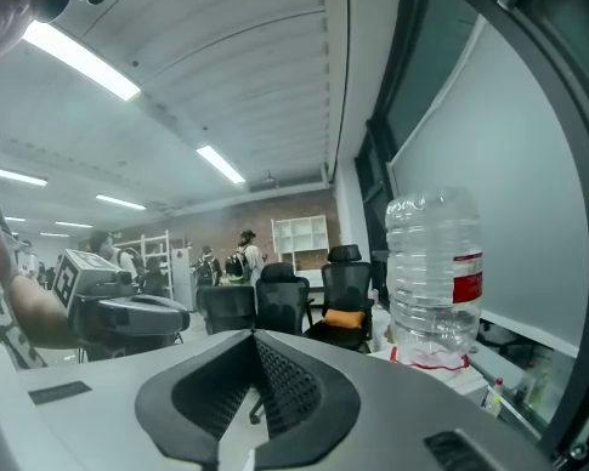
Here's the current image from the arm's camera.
If you measured straight from the surface at (x=396, y=319) to the surface at (x=282, y=233) with a ruler, what would you get?
A. 184 centimeters
B. 611 centimeters
C. 336 centimeters

C. 336 centimeters

Give the depth of the surface at (x=164, y=283) relative to the camera.
A. 346 centimeters
B. 580 centimeters

A. 346 centimeters

Is the surface at (x=232, y=85) less than 320 centimeters out from the lens?
A. No
B. Yes

B. Yes

